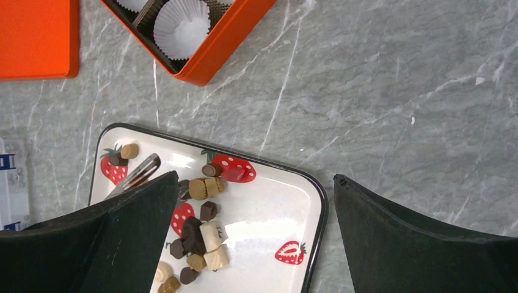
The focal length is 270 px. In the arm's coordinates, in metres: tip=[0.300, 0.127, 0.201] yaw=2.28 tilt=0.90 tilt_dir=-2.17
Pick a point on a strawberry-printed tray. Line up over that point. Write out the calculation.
Strawberry-printed tray: at (272, 204)
Spot straight below the gripper: (308, 159)
Gap right in the picture ~ -0.044 m
Gap up in the picture ~ -0.059 m
Picture right, in the arm's axes = (cos(yaw), sin(yaw)) = (cos(2.28), sin(2.28)) = (-0.651, 0.759)
Picture up, in the arm's axes = (-sin(yaw), cos(yaw)) = (-0.759, -0.651)
Move = gap right * picture right + gap up * picture up = -0.044 * (-0.651, 0.759) + (-0.059) * (-0.759, -0.651) = (0.073, 0.005) m
New position = tip + move = (0.300, 0.127) + (0.073, 0.005) = (0.373, 0.132) m
Length of the move = sqrt(0.073**2 + 0.005**2) = 0.073 m
Lined up before moving (within 0.02 m)? 0.073 >= 0.02, so no
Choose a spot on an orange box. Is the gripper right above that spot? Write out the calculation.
Orange box: at (195, 70)
Spot straight below the gripper: (308, 159)
Gap right in the picture ~ -0.128 m
Gap up in the picture ~ 0.109 m
Picture right, in the arm's axes = (cos(yaw), sin(yaw)) = (cos(2.28), sin(2.28)) = (-0.651, 0.759)
Picture up, in the arm's axes = (-sin(yaw), cos(yaw)) = (-0.759, -0.651)
Move = gap right * picture right + gap up * picture up = -0.128 * (-0.651, 0.759) + 0.109 * (-0.759, -0.651) = (0.001, -0.168) m
New position = tip + move = (0.300, 0.127) + (0.001, -0.168) = (0.301, -0.041) m
Length of the move = sqrt(0.001**2 + (-0.168)**2) = 0.168 m
Lined up (within 0.02 m)? 0.168 >= 0.02, so no
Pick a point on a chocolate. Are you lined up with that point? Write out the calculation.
Chocolate: at (189, 274)
Spot straight below the gripper: (308, 159)
Gap right in the picture ~ -0.160 m
Gap up in the picture ~ -0.162 m
Picture right, in the arm's axes = (cos(yaw), sin(yaw)) = (cos(2.28), sin(2.28)) = (-0.651, 0.759)
Picture up, in the arm's axes = (-sin(yaw), cos(yaw)) = (-0.759, -0.651)
Move = gap right * picture right + gap up * picture up = -0.160 * (-0.651, 0.759) + (-0.162) * (-0.759, -0.651) = (0.227, -0.016) m
New position = tip + move = (0.300, 0.127) + (0.227, -0.016) = (0.527, 0.111) m
Length of the move = sqrt(0.227**2 + (-0.016)**2) = 0.228 m
Lined up (within 0.02 m)? 0.228 >= 0.02, so no
